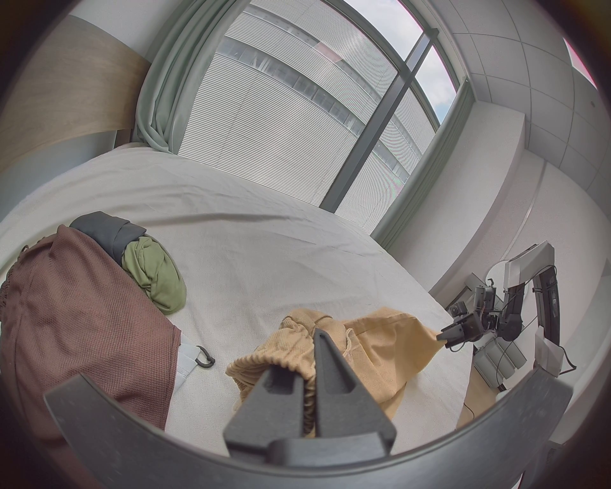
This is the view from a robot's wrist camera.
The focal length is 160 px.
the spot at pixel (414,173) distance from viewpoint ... 154.5cm
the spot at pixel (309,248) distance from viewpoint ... 59.9cm
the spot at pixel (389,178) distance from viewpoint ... 156.8cm
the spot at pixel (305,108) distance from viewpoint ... 98.1cm
